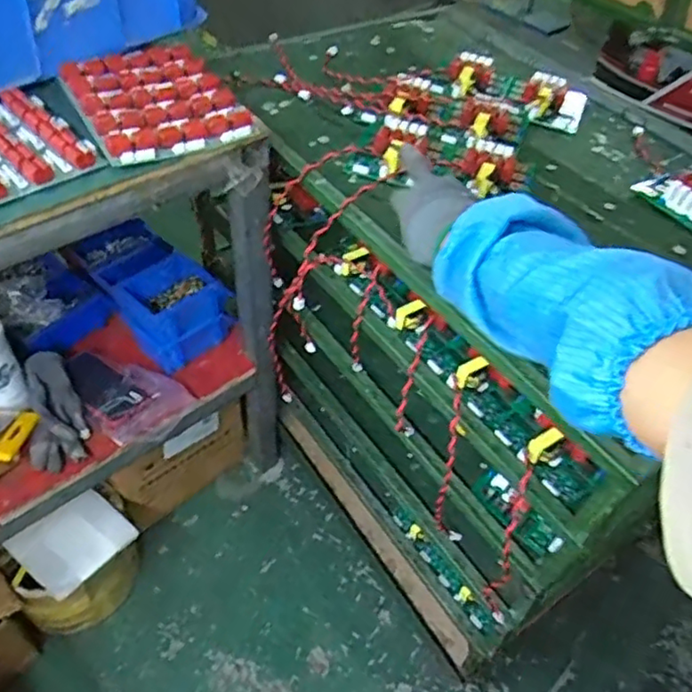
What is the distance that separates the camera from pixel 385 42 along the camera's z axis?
0.990 metres

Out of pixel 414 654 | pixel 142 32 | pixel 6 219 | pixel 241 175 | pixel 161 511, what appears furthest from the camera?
pixel 161 511

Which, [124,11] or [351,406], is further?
[351,406]

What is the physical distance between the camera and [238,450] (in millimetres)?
1204

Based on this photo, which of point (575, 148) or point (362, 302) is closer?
point (362, 302)

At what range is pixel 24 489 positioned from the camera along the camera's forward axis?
82.0 centimetres

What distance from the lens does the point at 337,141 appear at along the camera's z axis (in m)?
0.824

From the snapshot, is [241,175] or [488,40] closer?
[241,175]

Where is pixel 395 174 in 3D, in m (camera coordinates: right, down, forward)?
(0.058, -0.201, 0.726)

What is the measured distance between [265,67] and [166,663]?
96.7 centimetres

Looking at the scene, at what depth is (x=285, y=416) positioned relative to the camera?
44.78 inches

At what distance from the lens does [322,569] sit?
1.121 meters

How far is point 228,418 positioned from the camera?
3.699 feet

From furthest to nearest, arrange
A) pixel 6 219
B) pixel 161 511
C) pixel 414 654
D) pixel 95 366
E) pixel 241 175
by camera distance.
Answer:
pixel 161 511 > pixel 414 654 > pixel 95 366 > pixel 241 175 > pixel 6 219

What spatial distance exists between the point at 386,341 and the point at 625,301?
42.1 centimetres

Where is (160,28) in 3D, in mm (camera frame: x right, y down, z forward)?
(-243, -417, 812)

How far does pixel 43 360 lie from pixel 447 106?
675 mm

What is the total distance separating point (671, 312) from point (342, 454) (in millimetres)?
756

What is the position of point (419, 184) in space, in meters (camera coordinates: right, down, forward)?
(0.069, -0.152, 0.582)

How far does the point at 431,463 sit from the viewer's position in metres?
0.767

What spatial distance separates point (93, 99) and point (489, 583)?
73.7 cm

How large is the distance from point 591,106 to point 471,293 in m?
0.610

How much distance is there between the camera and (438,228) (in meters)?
0.567
